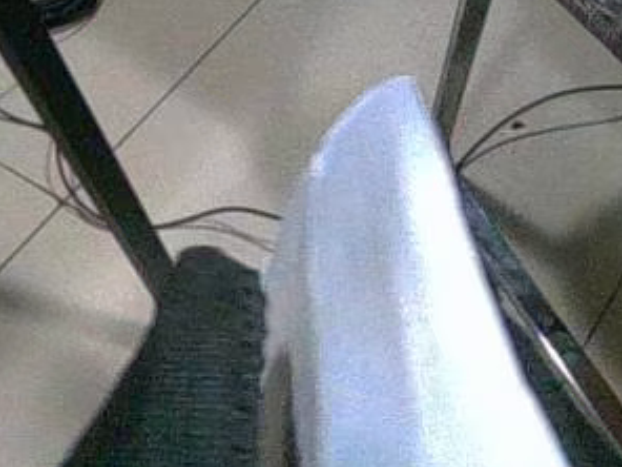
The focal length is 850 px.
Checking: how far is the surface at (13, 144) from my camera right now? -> 38.3 in
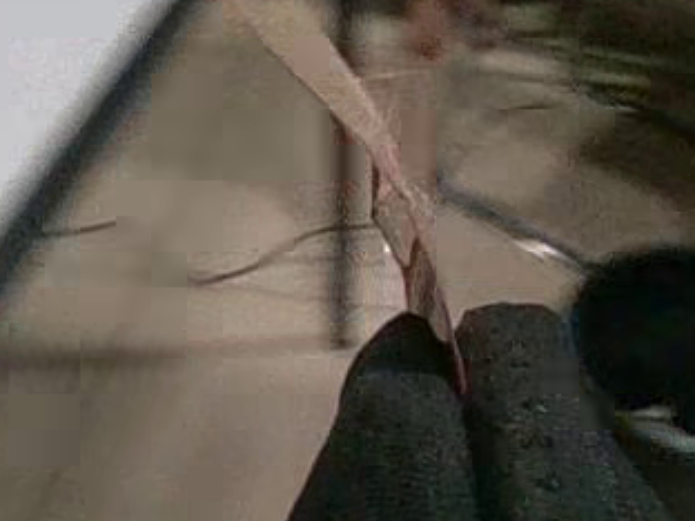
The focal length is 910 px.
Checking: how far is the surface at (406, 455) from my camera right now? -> 2.6 in
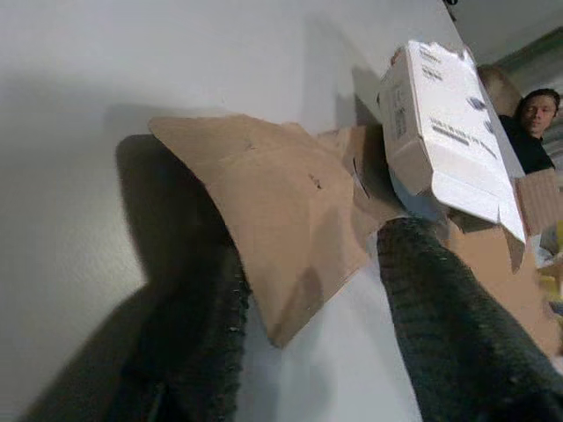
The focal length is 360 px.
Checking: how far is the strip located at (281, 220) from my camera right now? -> 4.1 in
